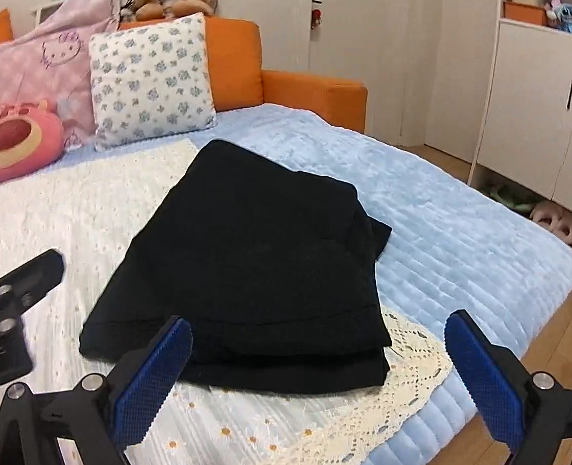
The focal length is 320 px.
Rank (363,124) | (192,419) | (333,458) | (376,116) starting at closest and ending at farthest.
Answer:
(333,458)
(192,419)
(363,124)
(376,116)

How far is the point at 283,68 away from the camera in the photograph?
1.510 meters

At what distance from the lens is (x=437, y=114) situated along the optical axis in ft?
6.739

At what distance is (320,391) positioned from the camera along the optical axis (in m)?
0.203

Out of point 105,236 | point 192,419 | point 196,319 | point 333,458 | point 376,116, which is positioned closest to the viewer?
point 333,458

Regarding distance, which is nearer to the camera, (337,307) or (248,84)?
(337,307)

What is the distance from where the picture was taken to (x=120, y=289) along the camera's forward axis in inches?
10.10

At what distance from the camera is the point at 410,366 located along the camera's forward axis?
0.725 ft

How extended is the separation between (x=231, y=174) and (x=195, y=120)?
0.625 meters

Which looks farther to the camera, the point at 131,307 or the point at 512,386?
the point at 131,307

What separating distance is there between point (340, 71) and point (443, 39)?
874mm

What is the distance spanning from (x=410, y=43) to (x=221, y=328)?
7.267 feet

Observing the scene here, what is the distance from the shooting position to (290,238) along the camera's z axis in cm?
30.0

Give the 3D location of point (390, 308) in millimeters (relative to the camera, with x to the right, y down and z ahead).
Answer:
(96, 71, 273)

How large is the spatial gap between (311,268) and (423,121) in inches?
92.38

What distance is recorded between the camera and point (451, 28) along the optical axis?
1.654 m

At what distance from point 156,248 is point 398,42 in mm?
2164

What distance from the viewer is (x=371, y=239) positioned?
0.324 metres

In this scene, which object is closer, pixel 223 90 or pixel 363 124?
pixel 363 124

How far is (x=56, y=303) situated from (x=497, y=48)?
70.06 inches

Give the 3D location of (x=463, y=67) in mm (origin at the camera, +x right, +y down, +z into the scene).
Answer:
(1211, -1156, 1707)

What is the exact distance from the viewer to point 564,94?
854mm

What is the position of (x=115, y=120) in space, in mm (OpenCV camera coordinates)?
(-520, -326, 797)
